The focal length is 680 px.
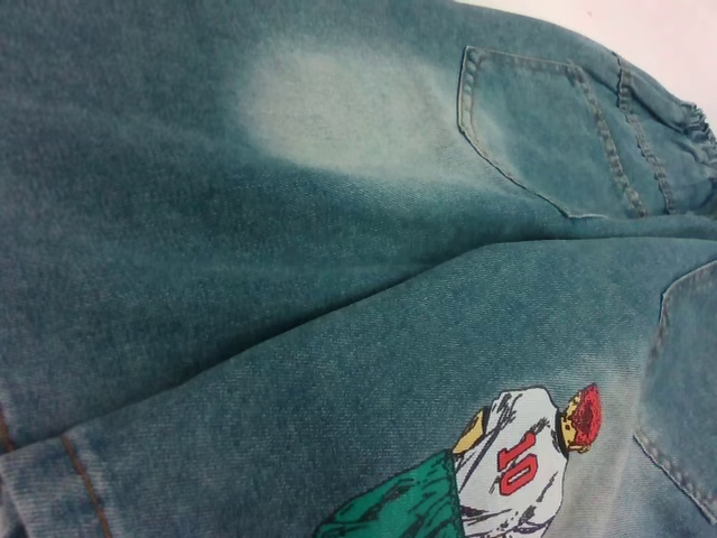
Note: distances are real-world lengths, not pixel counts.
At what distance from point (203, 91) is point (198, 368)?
0.340ft

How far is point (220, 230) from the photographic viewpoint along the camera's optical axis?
0.226 m

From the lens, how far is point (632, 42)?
50.8 cm

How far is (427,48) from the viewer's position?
0.332m

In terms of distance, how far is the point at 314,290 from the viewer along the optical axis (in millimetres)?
233

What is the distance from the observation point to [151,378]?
194 millimetres

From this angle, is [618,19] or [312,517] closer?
[312,517]

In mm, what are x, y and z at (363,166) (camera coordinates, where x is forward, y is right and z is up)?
(273, 4, 42)

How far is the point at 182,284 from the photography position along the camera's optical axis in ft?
0.685

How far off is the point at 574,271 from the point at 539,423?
0.072m

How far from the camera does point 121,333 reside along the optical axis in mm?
193

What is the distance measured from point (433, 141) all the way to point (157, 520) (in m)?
0.202

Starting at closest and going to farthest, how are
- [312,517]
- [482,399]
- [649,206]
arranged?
[312,517]
[482,399]
[649,206]

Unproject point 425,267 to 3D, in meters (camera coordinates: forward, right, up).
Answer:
(0.268, 0.028, 0.002)

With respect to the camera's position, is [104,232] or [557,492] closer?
[104,232]

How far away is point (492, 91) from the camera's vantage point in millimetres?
348

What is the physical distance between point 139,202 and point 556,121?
244mm
